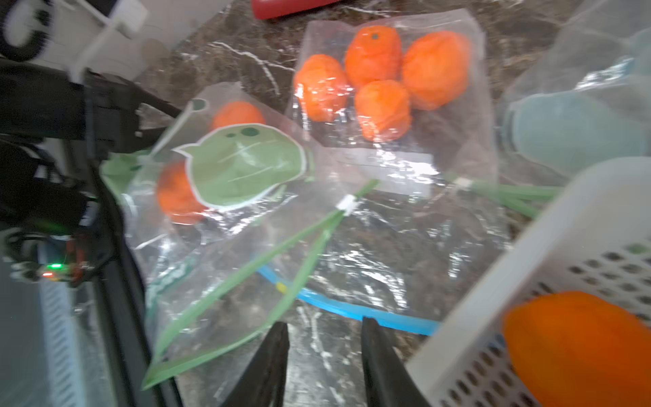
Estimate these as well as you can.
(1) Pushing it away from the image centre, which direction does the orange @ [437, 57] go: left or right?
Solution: right
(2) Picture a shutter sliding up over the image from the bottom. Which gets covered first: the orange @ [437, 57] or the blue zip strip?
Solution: the blue zip strip
